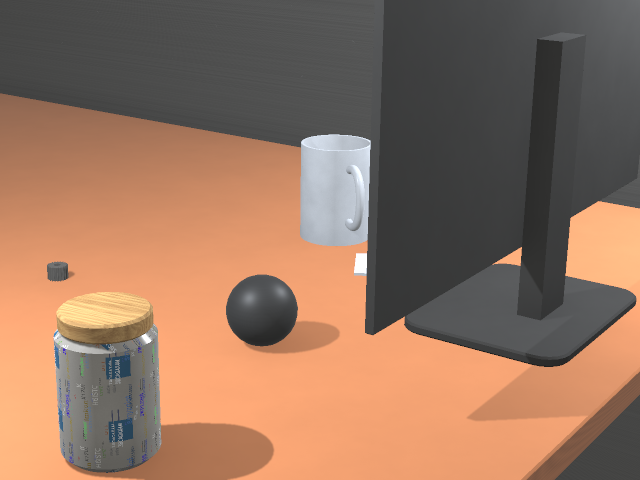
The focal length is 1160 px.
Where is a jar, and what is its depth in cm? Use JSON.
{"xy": [107, 381], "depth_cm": 82.6}
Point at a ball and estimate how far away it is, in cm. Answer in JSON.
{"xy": [261, 310], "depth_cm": 104.4}
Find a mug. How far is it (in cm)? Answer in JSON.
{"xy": [334, 190], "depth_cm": 134.3}
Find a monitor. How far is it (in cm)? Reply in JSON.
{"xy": [497, 167], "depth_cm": 104.0}
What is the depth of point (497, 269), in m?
1.26
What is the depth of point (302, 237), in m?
1.39
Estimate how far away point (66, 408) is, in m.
0.84
